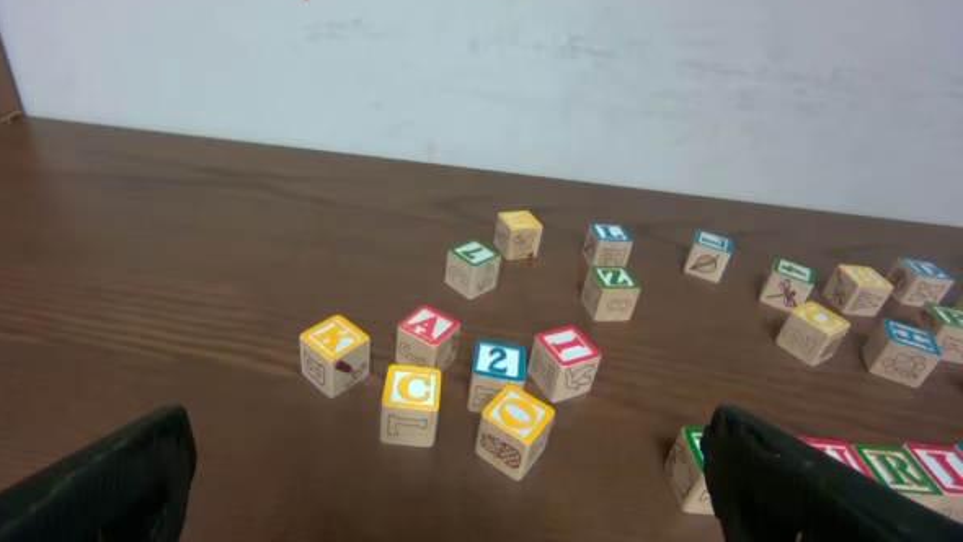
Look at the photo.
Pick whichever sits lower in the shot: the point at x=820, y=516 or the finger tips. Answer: The point at x=820, y=516 is lower in the shot.
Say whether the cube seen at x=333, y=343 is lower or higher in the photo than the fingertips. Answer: In the photo, the cube seen at x=333, y=343 appears higher than the fingertips.
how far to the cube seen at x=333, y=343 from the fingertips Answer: The distance from the fingertips to the cube seen at x=333, y=343 is 21.9 centimeters.
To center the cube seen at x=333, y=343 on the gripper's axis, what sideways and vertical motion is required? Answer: The in-plane displacement from the gripper axis to the cube seen at x=333, y=343 amounts to 6.3 centimeters to the left and 11.0 centimeters down.
